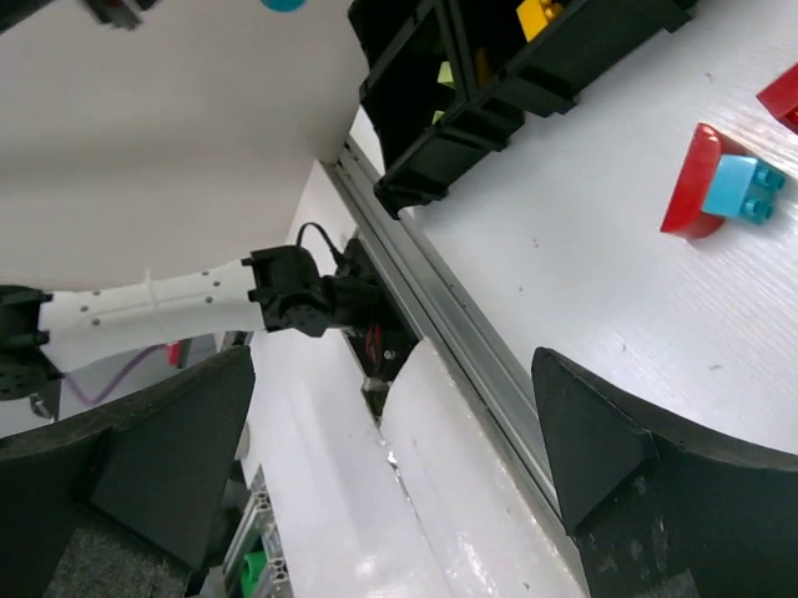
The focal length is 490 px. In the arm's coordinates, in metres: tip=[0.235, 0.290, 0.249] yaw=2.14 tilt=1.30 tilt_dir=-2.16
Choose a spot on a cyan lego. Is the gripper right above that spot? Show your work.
Cyan lego: at (746, 183)
Where the gripper would land: (730, 377)
Gap right in the image ≈ 0.034 m
Gap up in the image ≈ 0.097 m
Image right, in the arm's axes = (cos(yaw), sin(yaw)) = (cos(2.14), sin(2.14)) = (-0.539, 0.842)
Image up, in the arm's axes = (-sin(yaw), cos(yaw)) = (-0.842, -0.539)
Move = gap right * image right + gap up * image up = 0.034 * (-0.539, 0.842) + 0.097 * (-0.842, -0.539) = (-0.100, -0.024) m
New position = tip + move = (0.235, 0.290) + (-0.100, -0.024) = (0.135, 0.266) m
Length of the move = sqrt((-0.100)^2 + (-0.024)^2) = 0.103 m
Lined up (within 0.02 m)? 0.103 >= 0.02, so no
